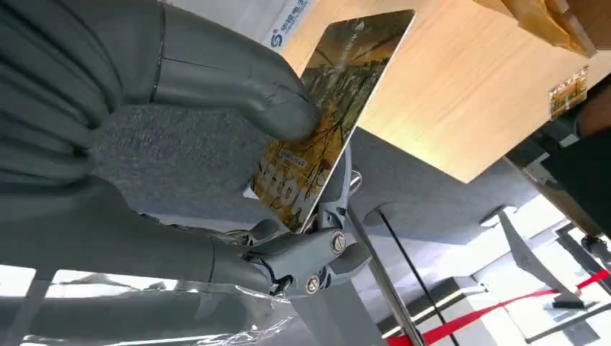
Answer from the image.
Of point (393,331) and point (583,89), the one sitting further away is point (393,331).
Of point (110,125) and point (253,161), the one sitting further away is point (253,161).
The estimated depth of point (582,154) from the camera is 61 centimetres.
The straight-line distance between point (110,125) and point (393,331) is 526 centimetres.
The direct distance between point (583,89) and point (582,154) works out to 23 centimetres.
